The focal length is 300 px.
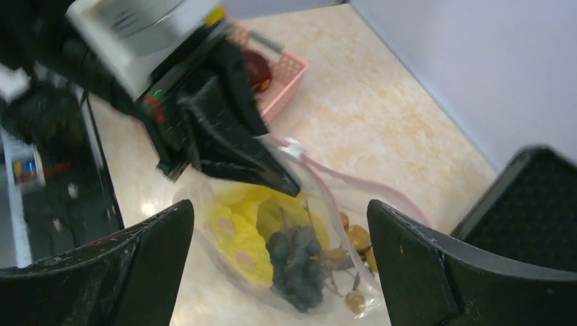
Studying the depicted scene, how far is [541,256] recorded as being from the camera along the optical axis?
447 millimetres

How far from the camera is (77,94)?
0.414 meters

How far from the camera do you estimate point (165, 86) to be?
15.2cm

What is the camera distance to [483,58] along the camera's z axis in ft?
1.993

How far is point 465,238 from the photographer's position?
45.0cm

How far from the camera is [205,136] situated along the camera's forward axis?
182mm

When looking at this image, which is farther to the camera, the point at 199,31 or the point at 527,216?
the point at 527,216

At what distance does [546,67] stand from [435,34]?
23.8 centimetres

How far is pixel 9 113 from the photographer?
0.350 m

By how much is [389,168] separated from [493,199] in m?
0.185

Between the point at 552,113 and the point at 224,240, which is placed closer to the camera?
the point at 224,240

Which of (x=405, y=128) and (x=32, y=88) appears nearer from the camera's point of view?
(x=32, y=88)

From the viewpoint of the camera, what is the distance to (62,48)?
17.9 cm

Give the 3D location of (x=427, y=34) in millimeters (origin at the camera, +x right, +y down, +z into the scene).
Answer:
(333, -312, 698)

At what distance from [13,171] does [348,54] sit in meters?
0.706

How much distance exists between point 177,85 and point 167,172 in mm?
83

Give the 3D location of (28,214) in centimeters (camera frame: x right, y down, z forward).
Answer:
(-38.4, 7.3, 42.8)

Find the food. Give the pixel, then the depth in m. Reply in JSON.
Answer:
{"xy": [252, 217], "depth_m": 0.282}
